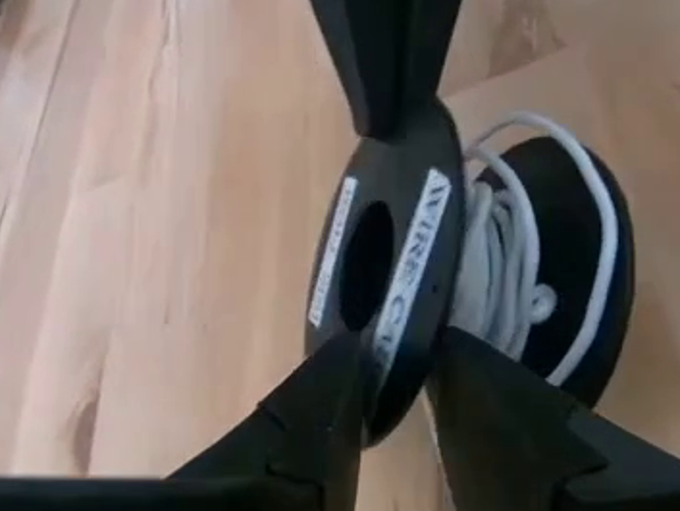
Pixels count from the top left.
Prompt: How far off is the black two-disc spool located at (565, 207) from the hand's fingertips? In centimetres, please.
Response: 4 cm

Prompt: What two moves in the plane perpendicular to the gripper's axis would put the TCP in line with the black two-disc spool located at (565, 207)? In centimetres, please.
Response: right: 3 cm; up: 2 cm

